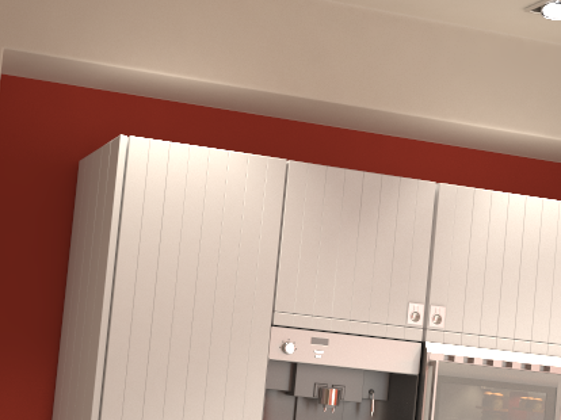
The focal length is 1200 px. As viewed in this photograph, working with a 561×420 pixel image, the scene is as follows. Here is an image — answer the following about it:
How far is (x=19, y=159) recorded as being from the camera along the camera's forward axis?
4.93 metres

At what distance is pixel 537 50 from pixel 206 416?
2.22 metres

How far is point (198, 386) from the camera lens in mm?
4368

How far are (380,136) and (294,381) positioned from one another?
1.40 m

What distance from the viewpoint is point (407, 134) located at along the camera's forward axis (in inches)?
218

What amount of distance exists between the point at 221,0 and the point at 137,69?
0.46 metres

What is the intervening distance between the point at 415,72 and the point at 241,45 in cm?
77

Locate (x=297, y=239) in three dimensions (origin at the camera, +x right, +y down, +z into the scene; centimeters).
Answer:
(6, 11, 456)

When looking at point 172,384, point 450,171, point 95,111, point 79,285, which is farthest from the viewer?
point 450,171

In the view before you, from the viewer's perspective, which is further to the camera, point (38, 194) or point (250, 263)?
point (38, 194)

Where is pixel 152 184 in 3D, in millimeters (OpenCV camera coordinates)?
(-466, -92, 4372)

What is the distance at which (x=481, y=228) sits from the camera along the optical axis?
4.86 m

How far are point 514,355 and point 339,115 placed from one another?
4.10 ft

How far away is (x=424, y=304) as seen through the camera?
474 centimetres

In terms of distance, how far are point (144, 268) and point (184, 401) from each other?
508mm

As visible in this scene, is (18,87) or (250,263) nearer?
(250,263)

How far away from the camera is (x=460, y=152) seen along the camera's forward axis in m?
5.70

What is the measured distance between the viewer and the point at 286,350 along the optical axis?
450 centimetres

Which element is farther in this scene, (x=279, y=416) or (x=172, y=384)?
(x=279, y=416)

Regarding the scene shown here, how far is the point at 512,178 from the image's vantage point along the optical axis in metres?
5.79

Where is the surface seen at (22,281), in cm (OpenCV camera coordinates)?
(-107, 29, 489)

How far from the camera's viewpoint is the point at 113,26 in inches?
185

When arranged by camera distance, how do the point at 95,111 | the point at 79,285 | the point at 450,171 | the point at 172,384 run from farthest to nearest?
the point at 450,171 → the point at 95,111 → the point at 79,285 → the point at 172,384
